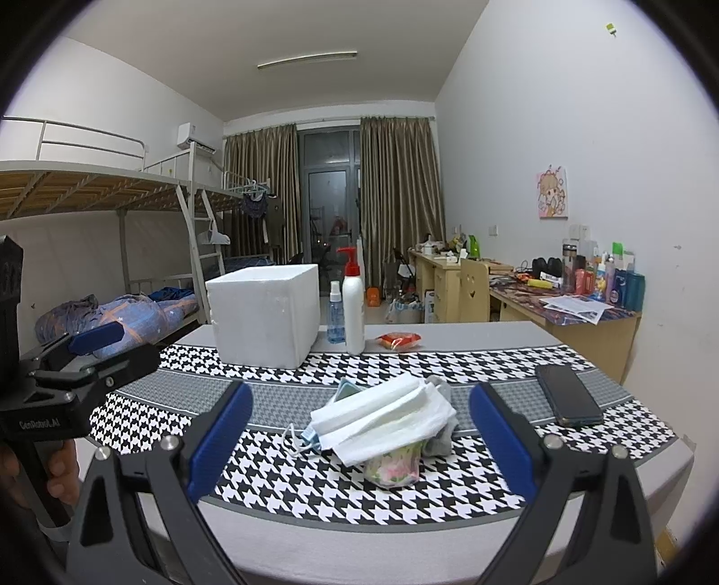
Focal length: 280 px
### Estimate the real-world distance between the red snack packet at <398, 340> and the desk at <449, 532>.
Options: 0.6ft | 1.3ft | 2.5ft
1.3ft

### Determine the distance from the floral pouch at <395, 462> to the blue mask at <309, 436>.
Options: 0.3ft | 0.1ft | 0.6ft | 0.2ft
0.3ft

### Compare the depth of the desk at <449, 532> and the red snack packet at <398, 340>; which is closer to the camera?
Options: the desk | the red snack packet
the desk

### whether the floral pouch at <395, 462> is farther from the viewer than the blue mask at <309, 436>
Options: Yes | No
No

